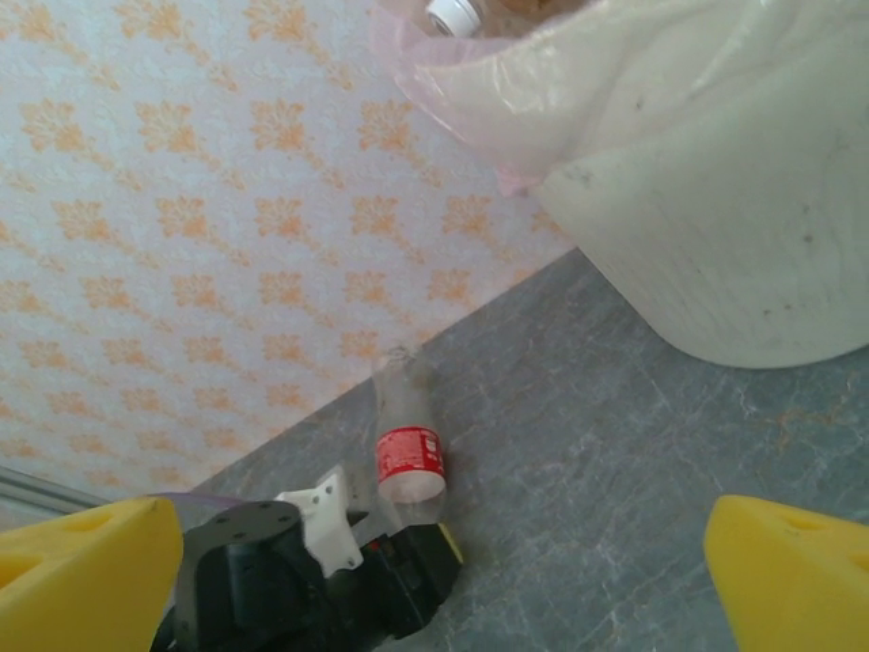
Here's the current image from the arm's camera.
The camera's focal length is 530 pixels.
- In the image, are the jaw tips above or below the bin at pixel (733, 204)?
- Below
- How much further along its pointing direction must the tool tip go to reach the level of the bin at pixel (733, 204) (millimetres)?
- Approx. 173 millimetres
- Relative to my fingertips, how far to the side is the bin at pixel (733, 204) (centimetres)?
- Right 13.5 centimetres
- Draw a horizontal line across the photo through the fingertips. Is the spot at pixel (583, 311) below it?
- No
